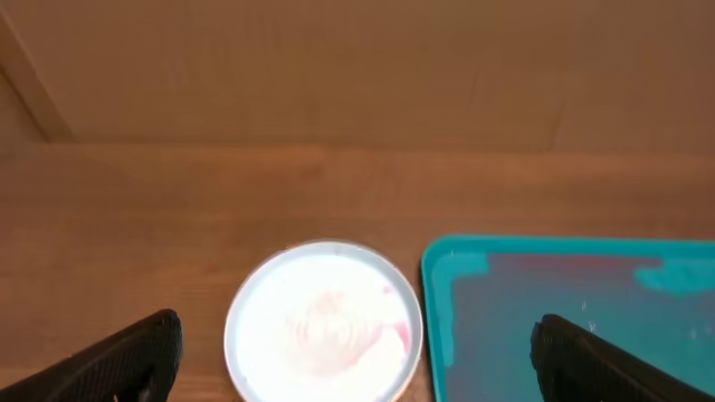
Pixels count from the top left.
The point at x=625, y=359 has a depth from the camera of 69 mm.
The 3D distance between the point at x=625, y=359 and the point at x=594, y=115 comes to 606 mm.
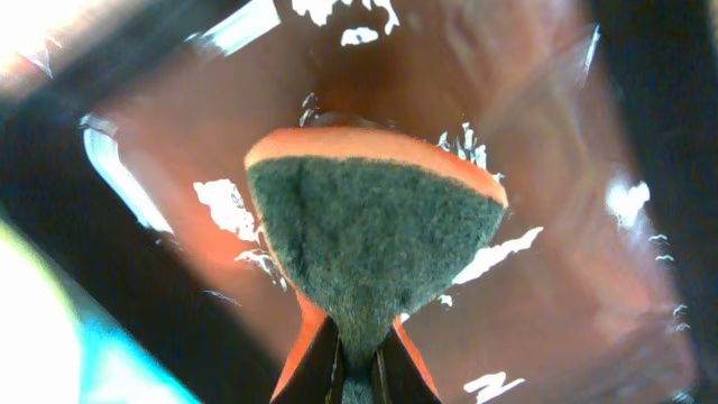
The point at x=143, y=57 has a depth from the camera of 130 mm.
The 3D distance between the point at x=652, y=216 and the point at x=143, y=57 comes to 213 mm.
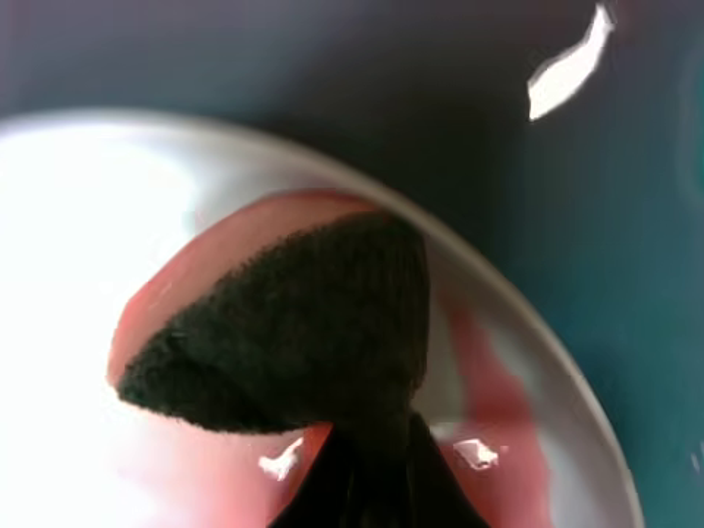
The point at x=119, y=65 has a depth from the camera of 103 mm.
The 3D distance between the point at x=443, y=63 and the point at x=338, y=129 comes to 24 mm.
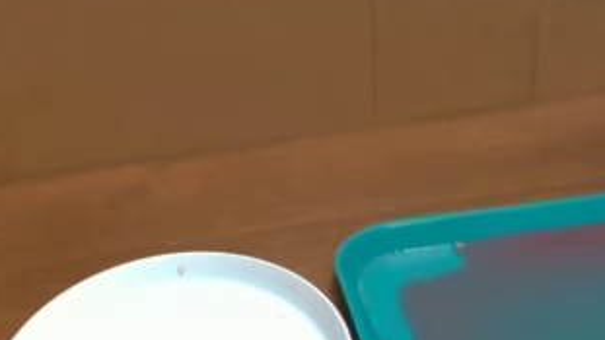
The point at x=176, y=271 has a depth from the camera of 386 mm.
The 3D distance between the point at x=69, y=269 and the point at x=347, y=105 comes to 312 mm.
